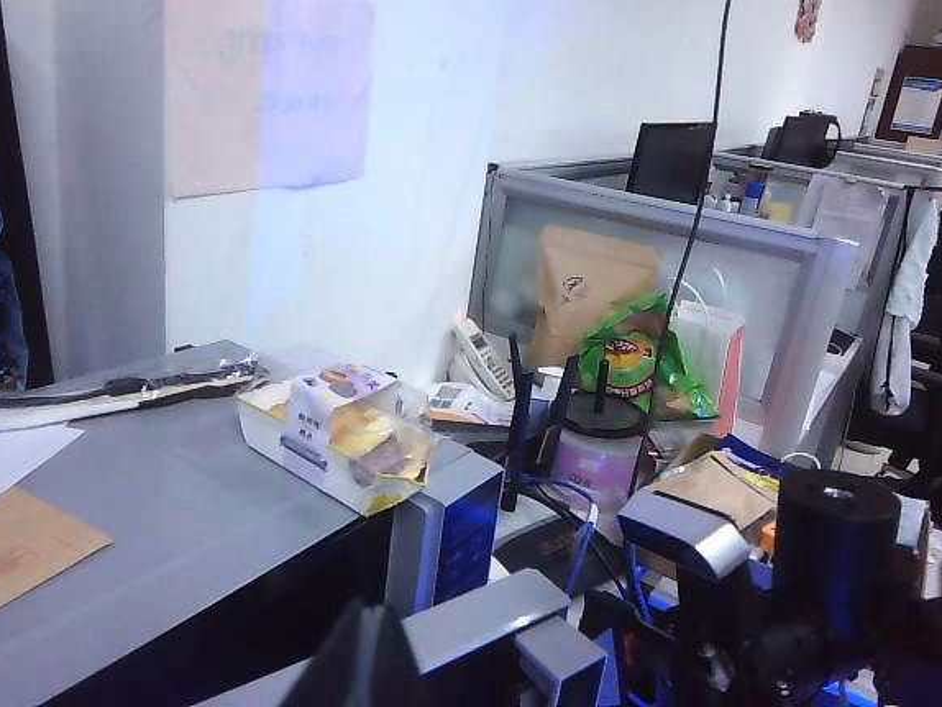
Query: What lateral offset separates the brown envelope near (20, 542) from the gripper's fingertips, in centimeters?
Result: 22.2 centimeters to the left.
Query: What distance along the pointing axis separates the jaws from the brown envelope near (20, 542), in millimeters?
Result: 228 millimeters.
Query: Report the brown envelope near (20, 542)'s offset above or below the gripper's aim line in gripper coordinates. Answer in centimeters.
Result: 22.4 centimeters down.
